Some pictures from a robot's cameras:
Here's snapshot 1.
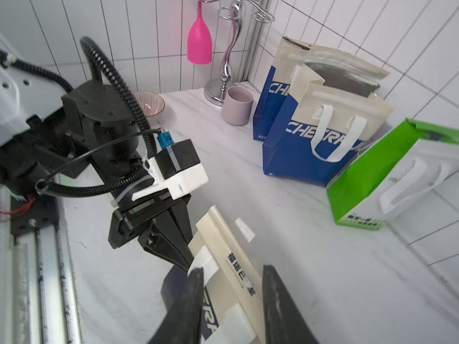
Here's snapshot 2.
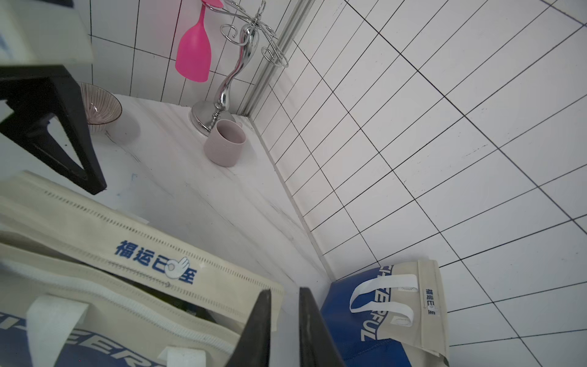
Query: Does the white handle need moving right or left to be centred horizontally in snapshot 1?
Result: left
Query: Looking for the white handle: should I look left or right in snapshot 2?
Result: right
